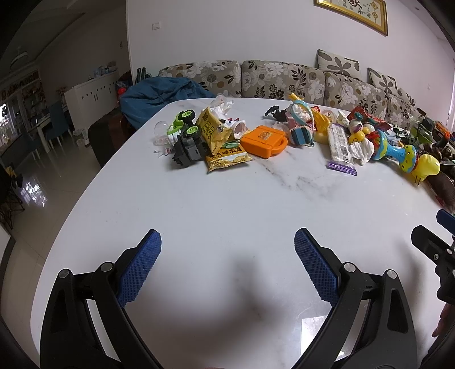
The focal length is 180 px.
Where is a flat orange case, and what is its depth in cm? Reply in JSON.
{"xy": [262, 141], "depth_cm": 28.5}
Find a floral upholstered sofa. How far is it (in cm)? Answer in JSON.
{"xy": [284, 78], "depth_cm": 126.9}
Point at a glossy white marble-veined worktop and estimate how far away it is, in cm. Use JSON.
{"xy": [227, 204], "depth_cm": 22.0}
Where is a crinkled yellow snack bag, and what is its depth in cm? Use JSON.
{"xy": [220, 141], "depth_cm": 26.3}
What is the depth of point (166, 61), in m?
1.350
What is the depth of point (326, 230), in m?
0.181
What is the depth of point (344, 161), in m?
0.252
